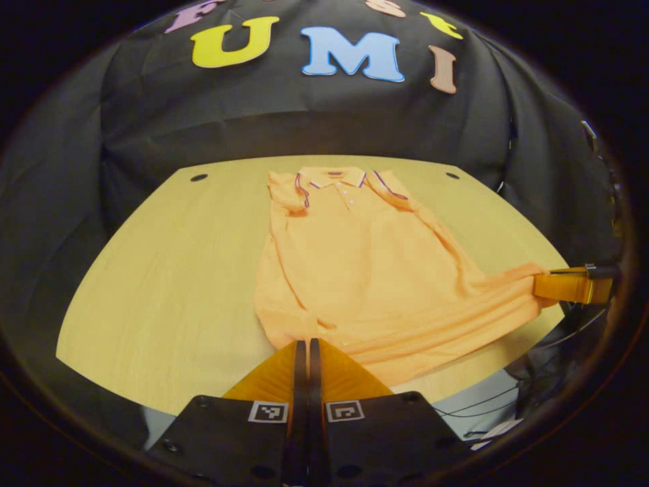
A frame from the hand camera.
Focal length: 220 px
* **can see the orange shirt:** Yes.
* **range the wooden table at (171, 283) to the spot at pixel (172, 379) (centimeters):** 16.5
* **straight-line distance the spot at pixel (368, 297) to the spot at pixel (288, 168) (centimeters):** 52.7
